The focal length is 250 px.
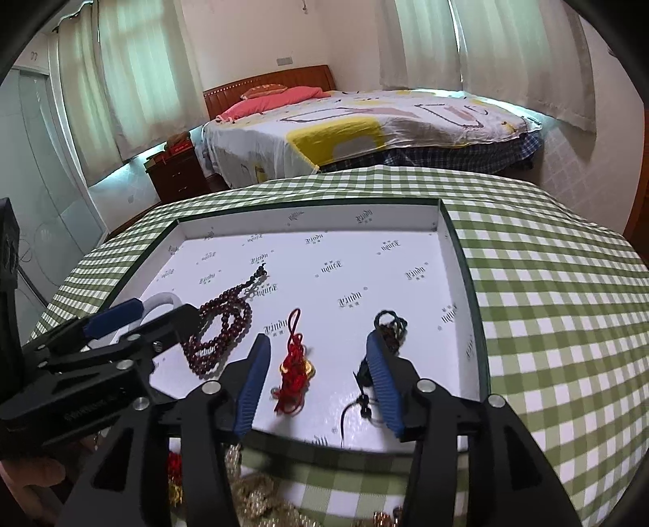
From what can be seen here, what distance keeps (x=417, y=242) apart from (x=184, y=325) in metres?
0.204

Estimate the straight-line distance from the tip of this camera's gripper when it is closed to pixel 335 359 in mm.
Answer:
31

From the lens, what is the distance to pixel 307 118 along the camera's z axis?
0.567m

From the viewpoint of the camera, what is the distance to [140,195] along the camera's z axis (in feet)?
6.217

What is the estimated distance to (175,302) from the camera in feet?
0.687

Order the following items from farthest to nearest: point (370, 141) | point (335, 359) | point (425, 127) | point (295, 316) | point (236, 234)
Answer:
point (425, 127) → point (370, 141) → point (236, 234) → point (295, 316) → point (335, 359)

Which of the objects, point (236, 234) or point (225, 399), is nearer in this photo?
point (225, 399)

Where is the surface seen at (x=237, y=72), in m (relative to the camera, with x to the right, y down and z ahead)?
(-0.770, -1.999, 1.698)

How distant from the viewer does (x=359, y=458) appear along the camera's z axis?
106 millimetres

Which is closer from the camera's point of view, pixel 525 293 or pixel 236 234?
pixel 525 293

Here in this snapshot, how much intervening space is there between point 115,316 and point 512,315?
30.8 centimetres

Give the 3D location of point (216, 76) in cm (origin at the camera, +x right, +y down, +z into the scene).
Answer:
(-95.7, -192.7, 163.1)

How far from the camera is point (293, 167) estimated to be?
44.6cm

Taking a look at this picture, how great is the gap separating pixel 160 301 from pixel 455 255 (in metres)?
0.276

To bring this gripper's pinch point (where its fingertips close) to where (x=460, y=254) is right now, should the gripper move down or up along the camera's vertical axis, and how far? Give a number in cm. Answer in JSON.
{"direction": "up", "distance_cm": 5.3}

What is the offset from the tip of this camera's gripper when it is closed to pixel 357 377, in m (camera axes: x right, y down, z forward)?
(0.023, 0.023, 0.011)

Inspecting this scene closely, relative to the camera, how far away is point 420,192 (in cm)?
33.7

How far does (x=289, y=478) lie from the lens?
0.103m

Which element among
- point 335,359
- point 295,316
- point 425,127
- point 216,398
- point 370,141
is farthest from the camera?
point 425,127

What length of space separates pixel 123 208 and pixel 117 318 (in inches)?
101.20

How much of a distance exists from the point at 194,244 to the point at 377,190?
27.7cm

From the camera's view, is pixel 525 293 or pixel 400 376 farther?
pixel 525 293

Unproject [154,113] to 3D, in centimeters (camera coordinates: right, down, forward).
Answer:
(-146.1, -148.7, 150.5)

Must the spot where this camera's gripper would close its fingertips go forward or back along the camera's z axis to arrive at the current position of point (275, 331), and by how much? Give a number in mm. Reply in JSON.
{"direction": "forward", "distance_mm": 49}

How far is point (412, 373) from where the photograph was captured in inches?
3.36

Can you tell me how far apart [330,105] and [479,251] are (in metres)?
0.937

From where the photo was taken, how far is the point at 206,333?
0.613 ft
